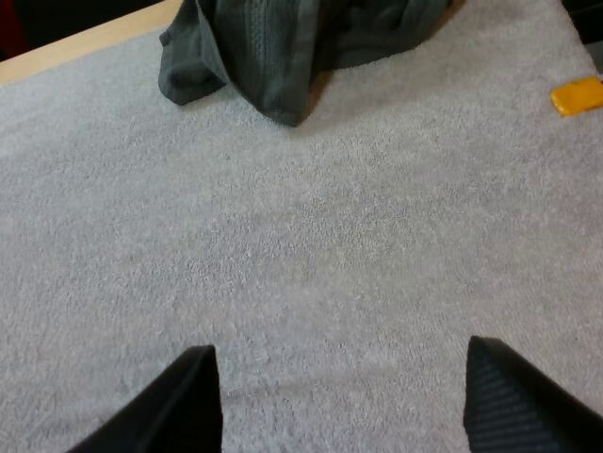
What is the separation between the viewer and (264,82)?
486mm

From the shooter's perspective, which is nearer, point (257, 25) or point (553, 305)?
point (553, 305)

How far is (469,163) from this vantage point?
0.411 meters

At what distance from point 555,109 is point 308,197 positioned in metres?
0.188

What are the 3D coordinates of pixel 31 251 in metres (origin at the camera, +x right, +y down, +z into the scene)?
(-0.244, 0.014, 0.510)

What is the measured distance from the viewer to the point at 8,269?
19.97 inches

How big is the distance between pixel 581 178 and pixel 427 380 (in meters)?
0.169

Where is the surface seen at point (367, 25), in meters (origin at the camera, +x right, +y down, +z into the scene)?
(0.050, -0.175, 0.483)

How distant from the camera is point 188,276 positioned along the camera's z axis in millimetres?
436

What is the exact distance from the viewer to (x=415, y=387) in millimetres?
339

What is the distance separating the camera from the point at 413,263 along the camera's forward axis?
1.257 ft

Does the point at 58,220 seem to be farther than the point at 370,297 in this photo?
Yes

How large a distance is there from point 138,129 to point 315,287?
268mm

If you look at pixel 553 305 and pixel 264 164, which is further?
pixel 264 164

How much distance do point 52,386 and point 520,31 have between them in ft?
1.479

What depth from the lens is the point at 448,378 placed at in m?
0.336

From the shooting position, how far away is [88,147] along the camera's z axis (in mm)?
564

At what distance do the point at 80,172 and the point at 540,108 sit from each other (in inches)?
15.99

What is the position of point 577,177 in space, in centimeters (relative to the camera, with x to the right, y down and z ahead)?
(17.6, -3.8, 38.0)

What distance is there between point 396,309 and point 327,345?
0.050m

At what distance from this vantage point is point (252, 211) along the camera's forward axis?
451 millimetres
